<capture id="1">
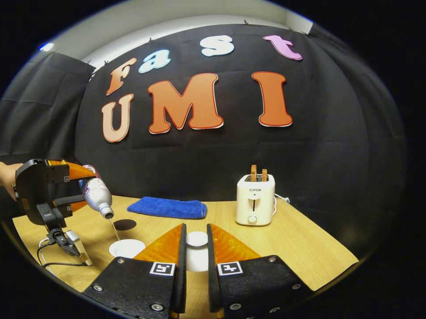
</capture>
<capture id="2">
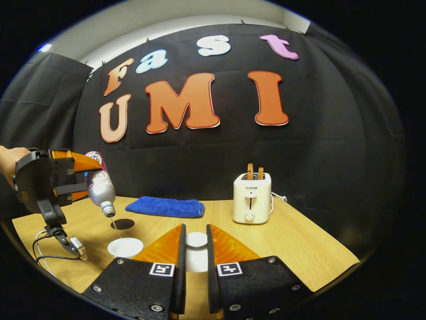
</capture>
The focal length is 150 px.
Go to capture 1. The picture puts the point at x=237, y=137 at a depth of 21 inches.
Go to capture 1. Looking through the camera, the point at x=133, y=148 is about 25 inches away.
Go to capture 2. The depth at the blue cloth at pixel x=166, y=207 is 20 inches.
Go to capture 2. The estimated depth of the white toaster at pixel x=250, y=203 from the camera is 14 inches.
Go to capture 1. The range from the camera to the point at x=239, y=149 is 22 inches.
